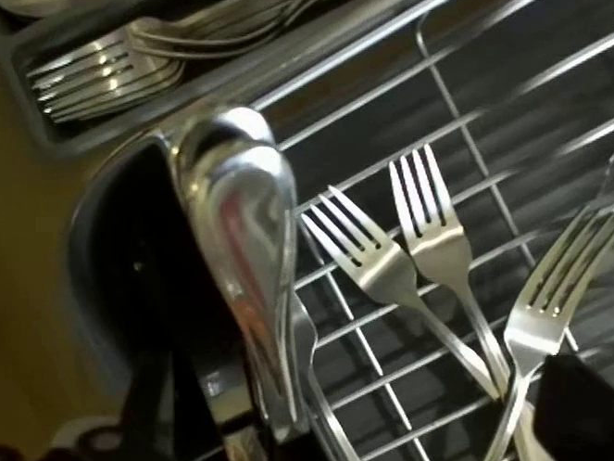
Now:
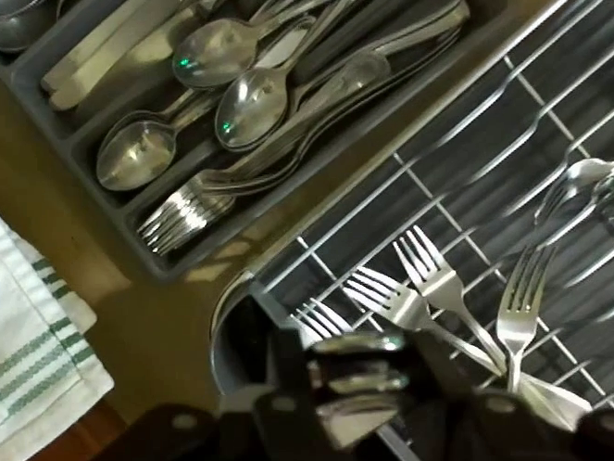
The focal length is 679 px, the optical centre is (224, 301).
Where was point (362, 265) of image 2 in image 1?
[340, 191]
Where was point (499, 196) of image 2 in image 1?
[551, 139]
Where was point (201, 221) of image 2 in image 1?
[127, 92]
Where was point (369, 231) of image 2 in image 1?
[360, 149]
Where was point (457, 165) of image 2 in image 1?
[504, 83]
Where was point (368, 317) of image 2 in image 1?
[326, 272]
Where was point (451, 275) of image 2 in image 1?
[458, 232]
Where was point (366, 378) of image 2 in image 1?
moved
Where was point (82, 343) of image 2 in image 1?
out of view
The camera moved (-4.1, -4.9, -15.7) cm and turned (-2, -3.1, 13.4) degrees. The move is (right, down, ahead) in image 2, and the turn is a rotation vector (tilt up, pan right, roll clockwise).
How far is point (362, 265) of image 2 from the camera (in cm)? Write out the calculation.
In image 1: (340, 191)
Lens distortion: small
Corrected for the turn = (340, 191) rotated by (2, 3.1, -13.4) degrees = (347, 137)
Shift in y = 137 - 265 = -128 px
Pixels from centre = 137 - 301 = -164 px
Depth = (focal length × move down - pixels from centre × move ahead) / shift = (679 × (-4.9) - (-164) × (-15.7)) / (-128) = (-3327.1 - 2574.8) / (-128) = -5901.9 / (-128) = 46.1 cm
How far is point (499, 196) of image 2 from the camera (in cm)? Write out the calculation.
In image 1: (551, 139)
Lens distortion: small
Corrected for the turn = (551, 139) rotated by (2, 3.1, -13.4) degrees = (549, 30)
Shift in y = 30 - 196 = -166 px
Pixels from centre = 30 - 301 = -271 px
Depth = (focal length × move down - pixels from centre × move ahead) / shift = (679 × (-4.9) - (-271) × (-15.7)) / (-166) = (-3327.1 - 4254.7) / (-166) = -7581.8 / (-166) = 45.7 cm
